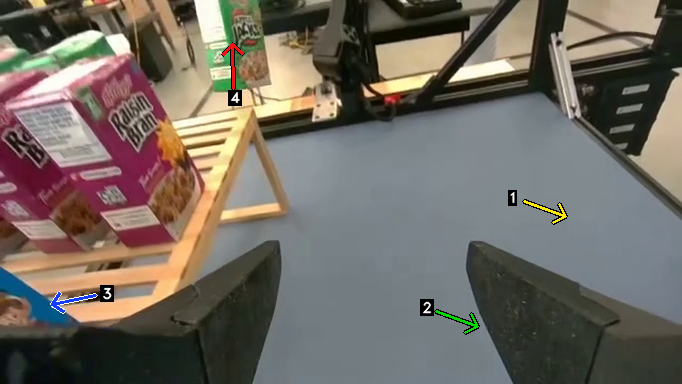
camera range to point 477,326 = 0.34 m.
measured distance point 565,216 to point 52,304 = 0.49 m.
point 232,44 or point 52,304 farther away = Point 232,44.
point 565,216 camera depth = 0.42 m.
